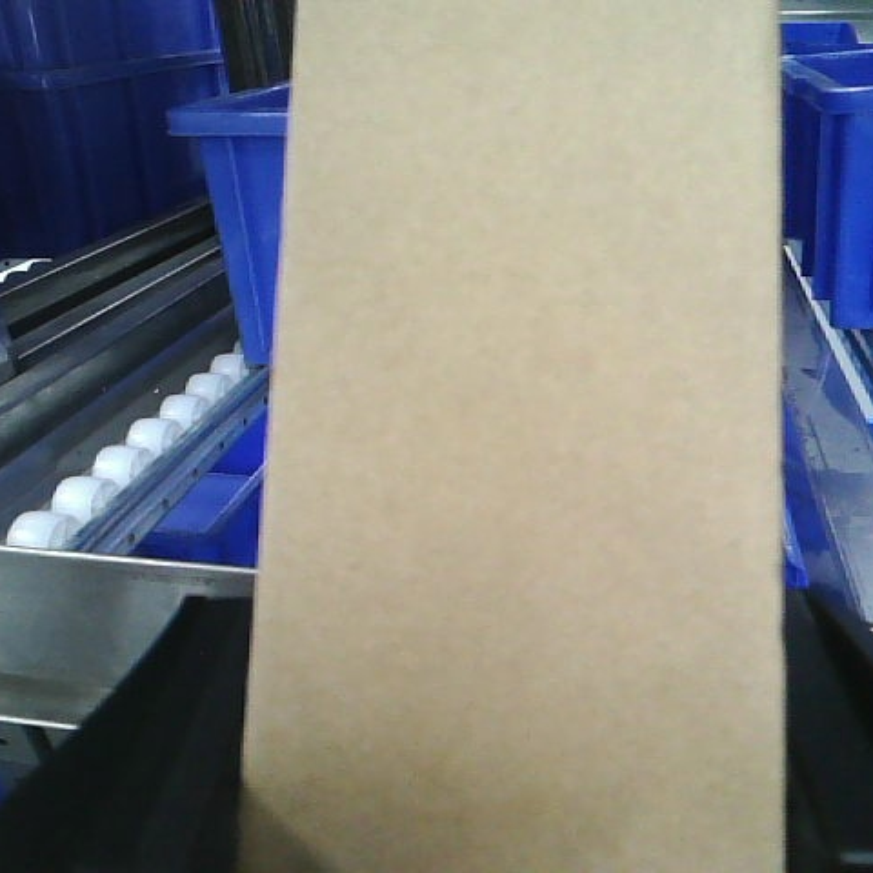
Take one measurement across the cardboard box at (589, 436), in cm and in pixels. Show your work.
True size ≈ 4.8 cm
Edges: (270, 436), (779, 436)
Apparent size = 779 − 270 = 509 px
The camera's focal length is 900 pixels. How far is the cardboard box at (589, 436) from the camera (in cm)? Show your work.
Distance from the camera = focal length × true size ÷ apparent size = 900 × 4.8 ÷ 509 = 8.5 cm
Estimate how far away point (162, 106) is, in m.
0.912
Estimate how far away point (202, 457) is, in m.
0.557
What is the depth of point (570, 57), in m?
0.090
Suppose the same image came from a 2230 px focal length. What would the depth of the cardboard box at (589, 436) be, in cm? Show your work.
Distance from the camera = focal length × true size ÷ apparent size = 2230 × 4.8 ÷ 509 = 21.0 cm
